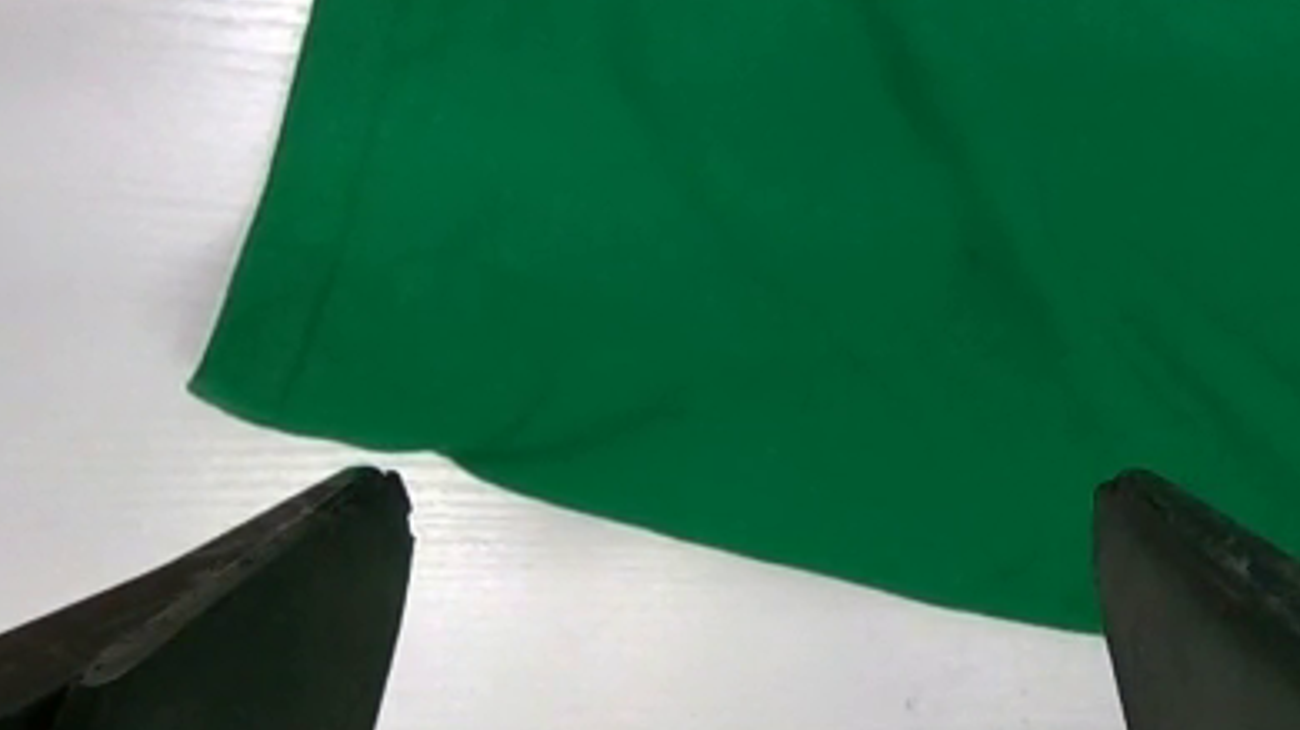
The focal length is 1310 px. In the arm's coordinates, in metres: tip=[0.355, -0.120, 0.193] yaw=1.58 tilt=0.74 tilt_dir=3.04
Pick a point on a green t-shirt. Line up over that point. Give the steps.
Green t-shirt: pixel (975, 21)
Spot straight below the gripper: (711, 299)
Gap right in the image ≈ 0.063 m
Gap up in the image ≈ 0.065 m
Image right, in the arm's axes = (cos(yaw), sin(yaw)) = (cos(1.58), sin(1.58)) = (-0.009, 1.000)
Image up, in the arm's axes = (-sin(yaw), cos(yaw)) = (-1.000, -0.009)
Move = gap right × image right + gap up × image up = 0.063 × (-0.009, 1.000) + 0.065 × (-1.000, -0.009) = (-0.066, 0.062) m
Target = tip + move = (0.355, -0.120) + (-0.066, 0.062) = (0.289, -0.058) m
Distance to move = √((-0.066)² + 0.062²) = 0.091 m
Lined up before the move (within 0.02 m)? 0.091 ≥ 0.02, so no
